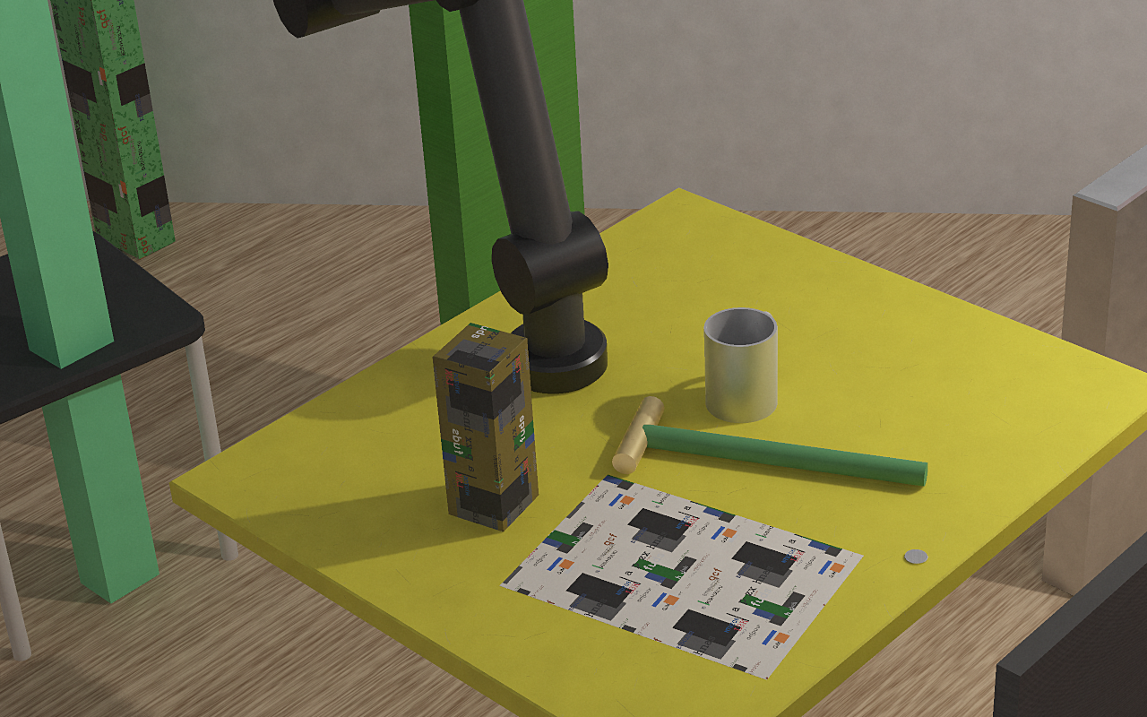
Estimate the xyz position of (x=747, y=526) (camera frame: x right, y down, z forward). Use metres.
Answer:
(0.177, 0.171, 2.266)

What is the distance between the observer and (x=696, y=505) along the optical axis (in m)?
2.30

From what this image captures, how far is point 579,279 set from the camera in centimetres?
243.3

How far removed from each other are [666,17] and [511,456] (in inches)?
89.26

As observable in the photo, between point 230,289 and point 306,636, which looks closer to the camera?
point 306,636

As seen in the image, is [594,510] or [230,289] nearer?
[594,510]

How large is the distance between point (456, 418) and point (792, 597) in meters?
0.38

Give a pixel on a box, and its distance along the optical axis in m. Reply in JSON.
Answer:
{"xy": [487, 426], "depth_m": 2.212}

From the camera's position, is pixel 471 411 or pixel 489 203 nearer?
pixel 471 411

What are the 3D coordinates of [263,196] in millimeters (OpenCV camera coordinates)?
(-655, -342, 4711)

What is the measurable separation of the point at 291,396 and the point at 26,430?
0.48 m

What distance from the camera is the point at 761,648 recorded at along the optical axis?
2108 millimetres

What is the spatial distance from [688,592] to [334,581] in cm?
35.5

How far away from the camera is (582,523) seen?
2285 millimetres

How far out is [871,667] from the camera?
3.39 meters

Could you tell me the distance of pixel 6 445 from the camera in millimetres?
4009

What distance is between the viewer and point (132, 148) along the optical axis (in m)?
4.43

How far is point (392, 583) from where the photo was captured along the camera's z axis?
7.283ft
